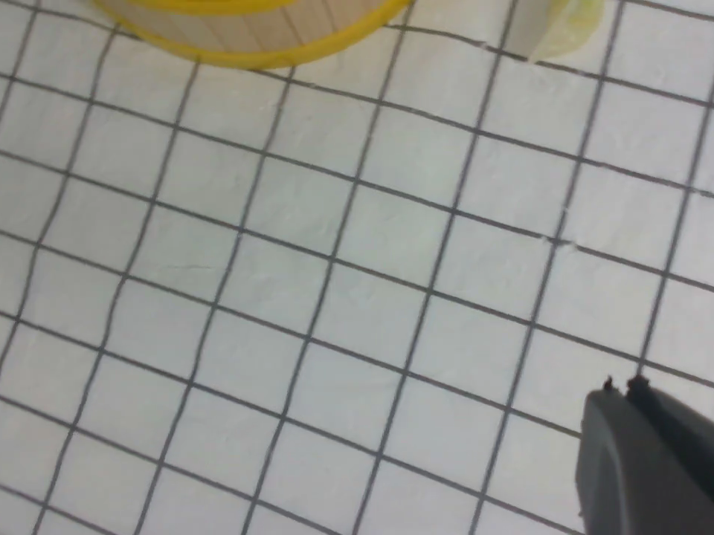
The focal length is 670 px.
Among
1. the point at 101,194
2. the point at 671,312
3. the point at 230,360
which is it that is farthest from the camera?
the point at 101,194

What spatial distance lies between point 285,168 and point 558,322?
14.7cm

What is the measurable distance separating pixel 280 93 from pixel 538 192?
134mm

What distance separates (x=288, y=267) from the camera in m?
0.322

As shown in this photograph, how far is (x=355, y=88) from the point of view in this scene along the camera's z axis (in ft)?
1.088

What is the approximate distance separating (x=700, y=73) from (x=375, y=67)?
14.9cm

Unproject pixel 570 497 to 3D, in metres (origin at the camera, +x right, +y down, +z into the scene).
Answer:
(0.092, 0.099, 0.289)

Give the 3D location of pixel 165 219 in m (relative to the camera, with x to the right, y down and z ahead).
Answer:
(-0.094, -0.024, 0.334)

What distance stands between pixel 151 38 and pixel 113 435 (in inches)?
7.63

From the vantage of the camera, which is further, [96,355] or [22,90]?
[22,90]

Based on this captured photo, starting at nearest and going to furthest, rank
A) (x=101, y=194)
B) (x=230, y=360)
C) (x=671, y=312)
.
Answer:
1. (x=671, y=312)
2. (x=230, y=360)
3. (x=101, y=194)

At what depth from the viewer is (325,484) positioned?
0.304 m

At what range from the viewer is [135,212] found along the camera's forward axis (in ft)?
1.104

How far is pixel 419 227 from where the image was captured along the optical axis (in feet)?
1.038

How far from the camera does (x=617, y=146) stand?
0.310m

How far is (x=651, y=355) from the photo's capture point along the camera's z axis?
293 millimetres

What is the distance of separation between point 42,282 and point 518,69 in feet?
0.835

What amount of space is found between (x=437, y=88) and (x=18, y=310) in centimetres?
23.3

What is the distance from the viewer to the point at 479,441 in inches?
11.71

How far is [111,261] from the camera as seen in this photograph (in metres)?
0.334

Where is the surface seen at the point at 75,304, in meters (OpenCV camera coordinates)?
(-0.138, 0.018, 0.333)

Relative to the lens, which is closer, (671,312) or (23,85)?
(671,312)

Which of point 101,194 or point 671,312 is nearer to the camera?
point 671,312
